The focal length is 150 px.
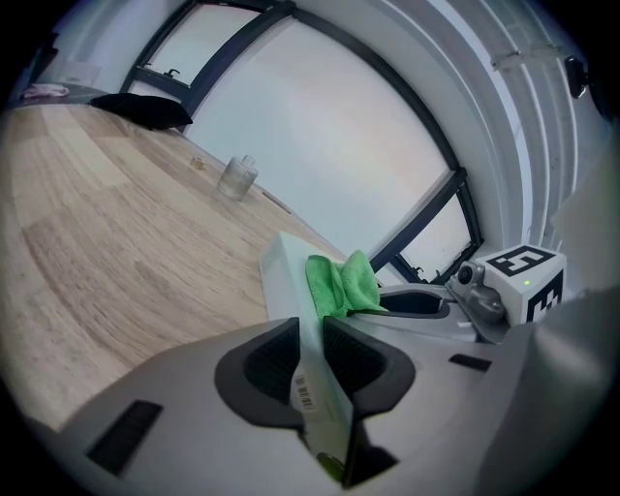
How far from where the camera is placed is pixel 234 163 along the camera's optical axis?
24.9 cm

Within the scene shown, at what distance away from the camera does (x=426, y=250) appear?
1.023 metres

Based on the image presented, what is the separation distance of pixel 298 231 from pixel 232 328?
0.344 meters

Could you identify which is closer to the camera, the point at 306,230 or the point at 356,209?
the point at 306,230

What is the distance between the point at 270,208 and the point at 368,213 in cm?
71.7

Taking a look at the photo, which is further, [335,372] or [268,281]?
[268,281]

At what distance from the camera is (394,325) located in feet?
0.289

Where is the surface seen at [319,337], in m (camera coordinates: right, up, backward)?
(0.007, -0.070, -0.103)

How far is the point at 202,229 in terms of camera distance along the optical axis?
167 millimetres

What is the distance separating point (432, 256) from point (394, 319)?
1.398 meters

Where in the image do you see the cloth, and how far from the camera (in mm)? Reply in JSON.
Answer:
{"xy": [340, 282], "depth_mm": 128}

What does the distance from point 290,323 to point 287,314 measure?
3.3cm

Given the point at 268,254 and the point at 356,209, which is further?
the point at 356,209

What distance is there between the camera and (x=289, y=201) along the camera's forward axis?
86.3 cm

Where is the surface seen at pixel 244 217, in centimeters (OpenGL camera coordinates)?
(-12.6, 5.8, -26.7)

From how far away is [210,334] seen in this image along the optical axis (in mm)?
92

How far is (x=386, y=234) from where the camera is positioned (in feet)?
3.240

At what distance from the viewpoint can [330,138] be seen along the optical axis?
0.700 m
